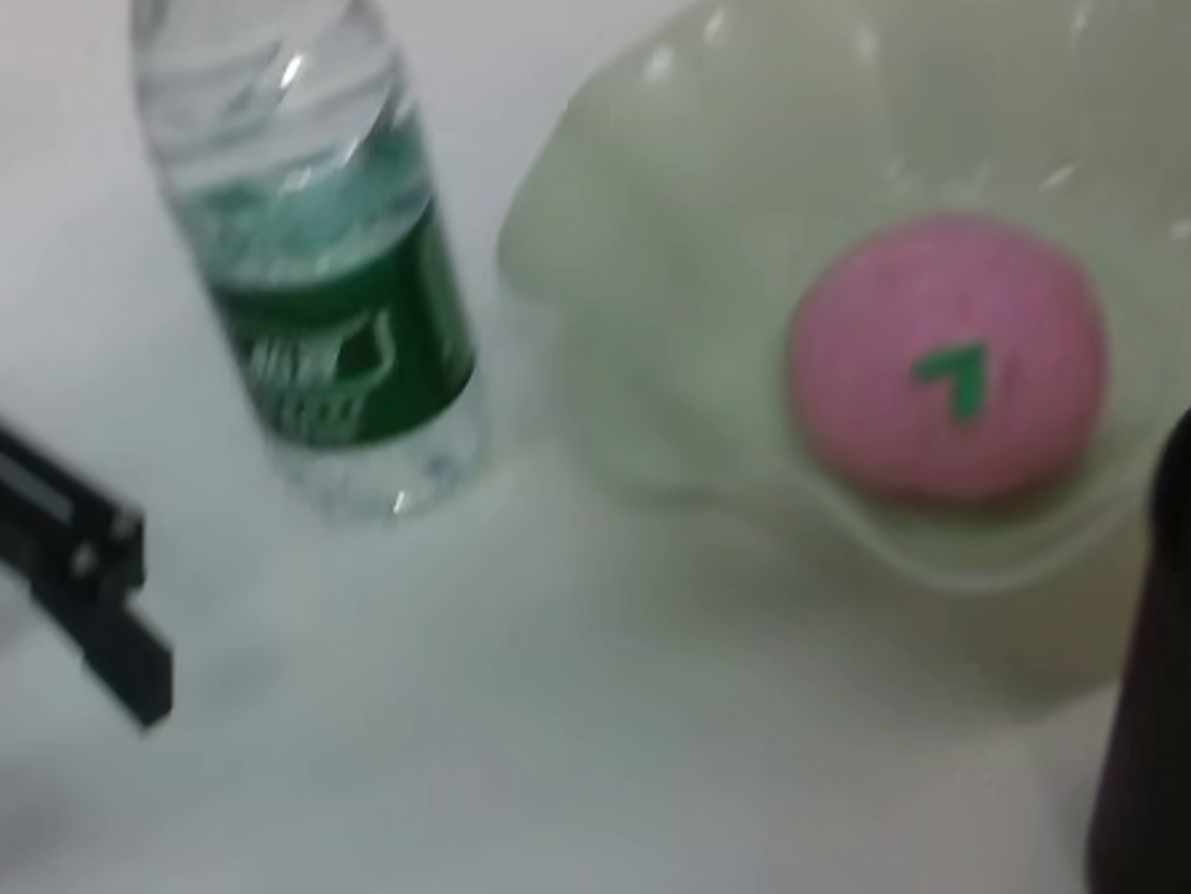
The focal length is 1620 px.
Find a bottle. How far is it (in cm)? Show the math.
Position in the image: (285, 145)
Edge pixels: (190, 248), (432, 188)
Size in pixels = sqrt((432 - 190)^2 + (248 - 188)^2) = 249 px
Real size ≈ 5.5 cm
Distance from the camera = focal length * real size / size in pixels = 1620 * 5.5 / 249 = 35.8 cm
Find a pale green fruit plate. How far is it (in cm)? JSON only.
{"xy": [1047, 84], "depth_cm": 42.9}
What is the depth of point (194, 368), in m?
0.468
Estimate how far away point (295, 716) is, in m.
0.377
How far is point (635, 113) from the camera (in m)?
0.421
